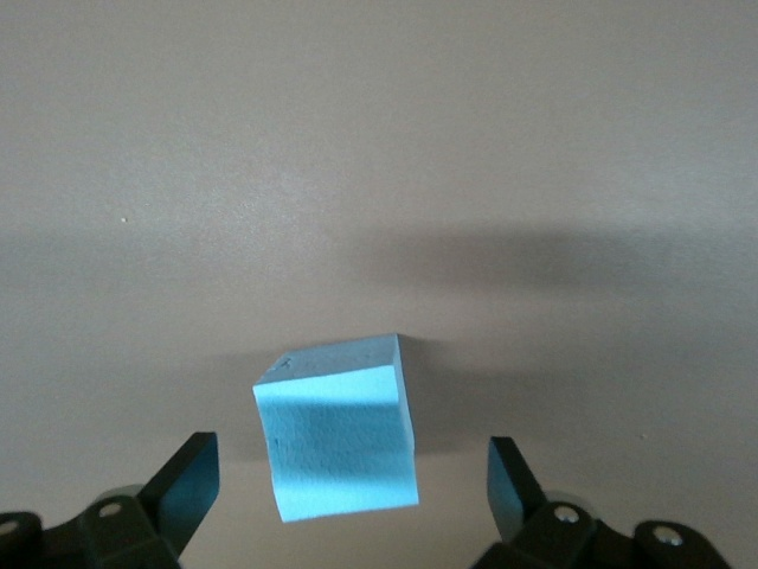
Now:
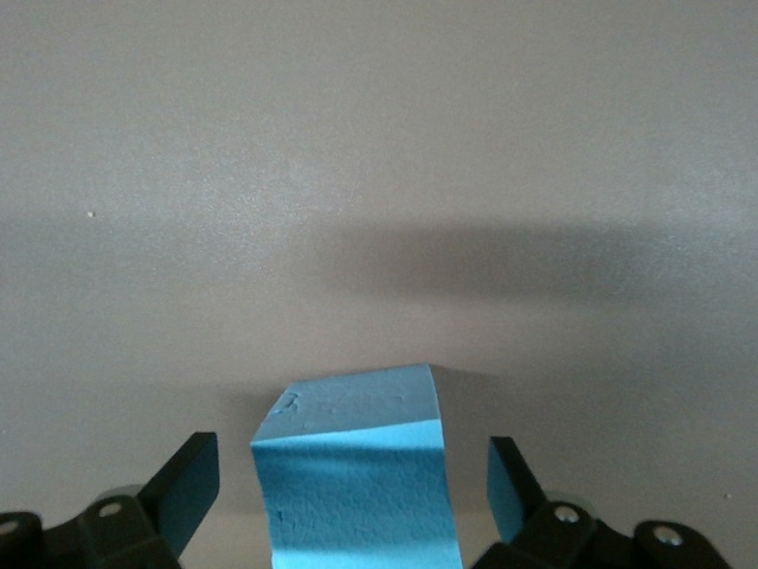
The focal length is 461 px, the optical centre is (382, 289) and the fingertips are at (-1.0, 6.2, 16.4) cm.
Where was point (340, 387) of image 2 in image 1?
[324, 351]
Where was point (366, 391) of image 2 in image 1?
[344, 353]
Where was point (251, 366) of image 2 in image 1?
[253, 338]
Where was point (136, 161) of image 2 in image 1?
[160, 177]
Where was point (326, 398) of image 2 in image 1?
[312, 359]
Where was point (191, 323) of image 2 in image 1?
[205, 305]
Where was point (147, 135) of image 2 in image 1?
[167, 156]
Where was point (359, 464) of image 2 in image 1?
[335, 401]
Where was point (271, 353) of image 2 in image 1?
[269, 328]
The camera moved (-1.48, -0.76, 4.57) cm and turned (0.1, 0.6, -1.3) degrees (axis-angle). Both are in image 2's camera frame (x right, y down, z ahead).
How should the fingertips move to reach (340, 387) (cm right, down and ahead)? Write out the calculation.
In image 1: (324, 351)
Lens distortion: small
Without the rotation = (324, 351) rotated by (-0.1, -0.6, 1.3) degrees = (318, 351)
Shift in y = 351 - 387 = -36 px
Pixels from centre = 351 - 289 = 62 px
Depth = (focal length * move down - pixels from centre * move ahead) / shift = (461 * (-0.76) - 62 * 4.57) / (-36) = (-350.36 - 283.34) / (-36) = -633.7 / (-36) = 17.6 cm
Right of the camera = (x - centre x) * depth / focal length = (340 - 382) * 17.6 / 461 = -1.6 cm
Down from the camera = (y - centre y) * depth / focal length = (387 - 289) * 17.6 / 461 = 3.7 cm
Offset = (right, down, depth) - fingertips = (-1.6, 3.7, 17.6) - (-1.0, 6.2, 16.4) = (-0.6, -2.5, 1.2) cm
Between the fingers? no
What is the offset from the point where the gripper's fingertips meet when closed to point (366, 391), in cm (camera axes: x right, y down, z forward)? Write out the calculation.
In image 1: (344, 353)
Lens distortion: small
Without the rotation = (344, 353) rotated by (-0.1, -0.6, 1.3) degrees = (338, 353)
Shift in y = 353 - 391 = -38 px
Pixels from centre = 353 - 289 = 64 px
Depth = (focal length * move down - pixels from centre * move ahead) / shift = (461 * (-0.76) - 64 * 4.57) / (-38) = (-350.36 - 292.48) / (-38) = -642.84 / (-38) = 16.9 cm
Right of the camera = (x - centre x) * depth / focal length = (366 - 382) * 16.9 / 461 = -0.6 cm
Down from the camera = (y - centre y) * depth / focal length = (391 - 289) * 16.9 / 461 = 3.7 cm
Offset = (right, down, depth) - fingertips = (-0.6, 3.7, 16.9) - (-1.0, 6.2, 16.4) = (0.4, -2.5, 0.5) cm
Between the fingers? no
